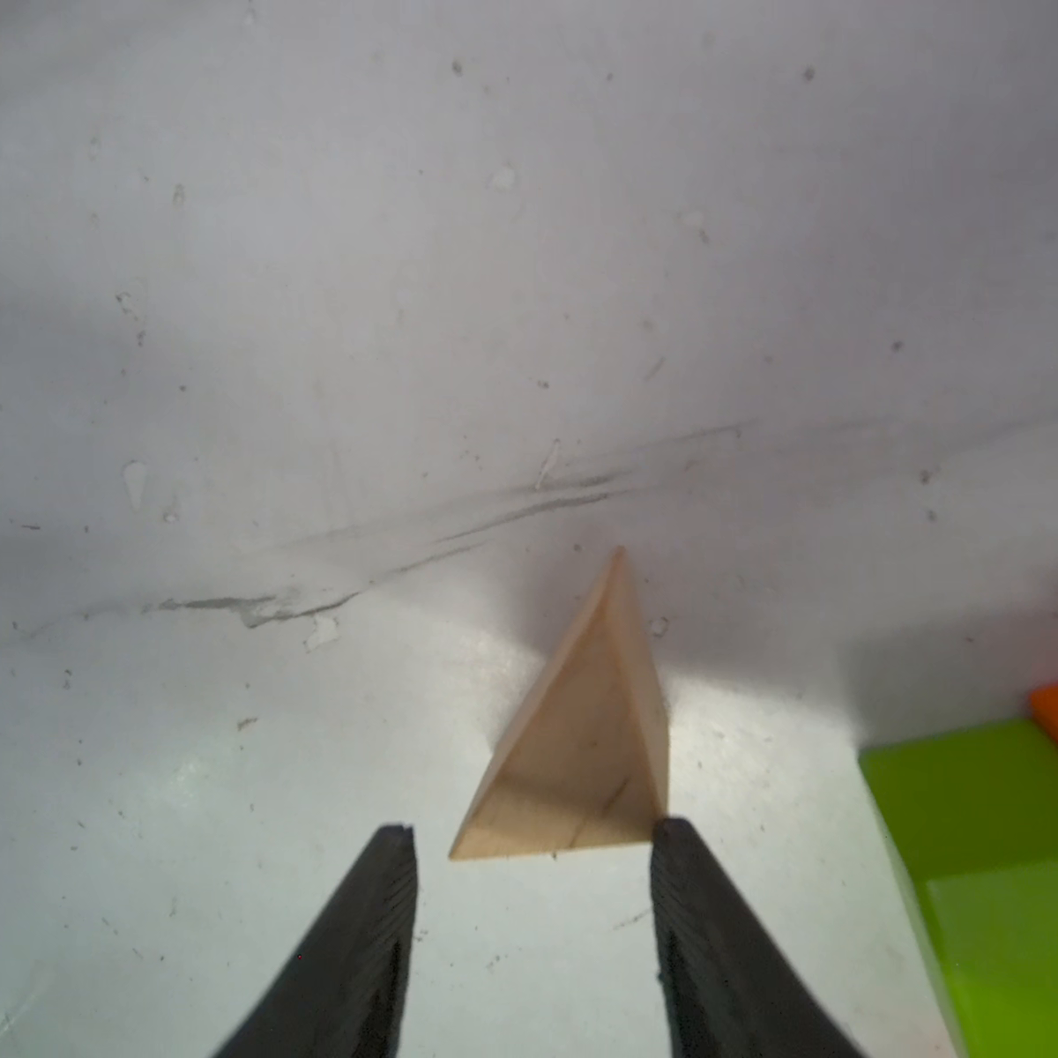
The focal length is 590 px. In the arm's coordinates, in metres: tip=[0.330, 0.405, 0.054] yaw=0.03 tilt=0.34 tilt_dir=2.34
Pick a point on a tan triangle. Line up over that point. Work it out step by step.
Tan triangle: pixel (584, 733)
Spot straight below the gripper: (539, 827)
Error right in the image ≈ 0.008 m
Error up in the image ≈ 0.017 m
Image right, in the arm's axes = (cos(yaw), sin(yaw)) = (cos(0.03), sin(0.03)) = (1.000, 0.030)
Image up, in the arm's axes = (-sin(yaw), cos(yaw)) = (-0.030, 1.000)
Move = error right × image right + error up × image up = 0.008 × (1.000, 0.030) + 0.017 × (-0.030, 1.000) = (0.007, 0.017) m
New position = tip + move = (0.330, 0.405) + (0.007, 0.017) = (0.337, 0.422) m
Length of the move = √(0.007² + 0.017²) = 0.018 m
Already lined up (within 0.02 m)? 0.018 < 0.02, so yes
